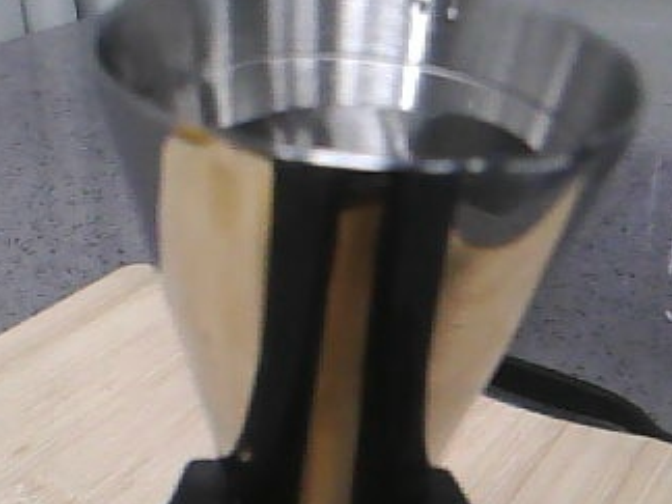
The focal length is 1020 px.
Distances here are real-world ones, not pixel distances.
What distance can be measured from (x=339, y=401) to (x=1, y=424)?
0.202 metres

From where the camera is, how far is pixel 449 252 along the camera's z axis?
7.1 cm

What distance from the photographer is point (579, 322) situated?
0.343 meters

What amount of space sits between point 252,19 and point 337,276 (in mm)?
40

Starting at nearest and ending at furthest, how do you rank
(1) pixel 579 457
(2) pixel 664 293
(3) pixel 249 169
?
(3) pixel 249 169 < (1) pixel 579 457 < (2) pixel 664 293

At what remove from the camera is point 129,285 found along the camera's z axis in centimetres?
32.8

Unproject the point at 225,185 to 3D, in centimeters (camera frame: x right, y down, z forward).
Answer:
(-0.8, -0.5, 6.9)

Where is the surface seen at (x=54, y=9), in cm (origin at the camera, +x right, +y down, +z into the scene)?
(-19.1, -16.5, 69.2)

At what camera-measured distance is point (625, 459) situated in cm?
24.9

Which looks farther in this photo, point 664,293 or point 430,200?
point 664,293

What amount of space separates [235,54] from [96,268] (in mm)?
289

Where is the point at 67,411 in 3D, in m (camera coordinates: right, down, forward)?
(-0.070, 0.042, 0.266)

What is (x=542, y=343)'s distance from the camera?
1.085 feet

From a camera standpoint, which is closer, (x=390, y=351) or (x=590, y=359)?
(x=390, y=351)

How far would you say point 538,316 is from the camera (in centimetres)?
34.7

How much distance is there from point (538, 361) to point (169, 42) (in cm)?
24.6

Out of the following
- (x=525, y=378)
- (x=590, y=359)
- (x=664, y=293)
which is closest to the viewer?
(x=525, y=378)

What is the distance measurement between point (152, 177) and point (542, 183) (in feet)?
0.092

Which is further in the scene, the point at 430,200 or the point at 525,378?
the point at 525,378

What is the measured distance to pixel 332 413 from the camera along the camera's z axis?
0.082m

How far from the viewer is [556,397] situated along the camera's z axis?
11.43 inches

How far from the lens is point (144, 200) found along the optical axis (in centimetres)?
7.9

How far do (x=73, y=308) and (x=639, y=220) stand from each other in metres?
0.227
